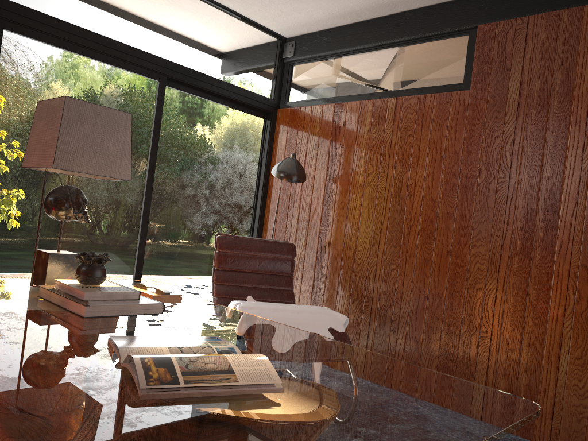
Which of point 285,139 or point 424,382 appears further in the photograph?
point 285,139

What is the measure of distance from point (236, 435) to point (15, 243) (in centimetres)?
257

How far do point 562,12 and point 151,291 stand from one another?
2.64 m

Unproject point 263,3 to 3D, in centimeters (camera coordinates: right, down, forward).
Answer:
(-22, -158, 370)

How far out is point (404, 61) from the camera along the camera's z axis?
3.55 metres

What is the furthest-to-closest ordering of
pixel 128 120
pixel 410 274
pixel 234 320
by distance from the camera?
pixel 410 274, pixel 128 120, pixel 234 320

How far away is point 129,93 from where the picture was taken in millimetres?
3349

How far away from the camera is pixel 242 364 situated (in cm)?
111

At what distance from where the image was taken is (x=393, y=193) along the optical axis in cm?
347

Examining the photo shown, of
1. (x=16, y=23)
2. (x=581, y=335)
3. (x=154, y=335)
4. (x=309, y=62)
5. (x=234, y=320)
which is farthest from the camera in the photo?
(x=309, y=62)

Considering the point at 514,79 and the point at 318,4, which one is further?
the point at 318,4

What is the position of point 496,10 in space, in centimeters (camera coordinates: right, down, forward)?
(123, -127, 309)

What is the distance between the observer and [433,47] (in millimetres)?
3403

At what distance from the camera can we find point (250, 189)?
425 centimetres

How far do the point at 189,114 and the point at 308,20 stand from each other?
1.17m

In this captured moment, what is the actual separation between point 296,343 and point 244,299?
6.04 ft

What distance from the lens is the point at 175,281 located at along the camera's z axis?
149 inches

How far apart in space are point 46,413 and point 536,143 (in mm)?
2795

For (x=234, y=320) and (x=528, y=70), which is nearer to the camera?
(x=234, y=320)

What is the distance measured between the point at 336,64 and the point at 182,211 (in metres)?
1.64

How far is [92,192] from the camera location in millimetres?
3219

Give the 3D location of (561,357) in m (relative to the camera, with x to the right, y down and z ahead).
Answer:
(1.41, 0.72, 2.68)

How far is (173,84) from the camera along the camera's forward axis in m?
3.63
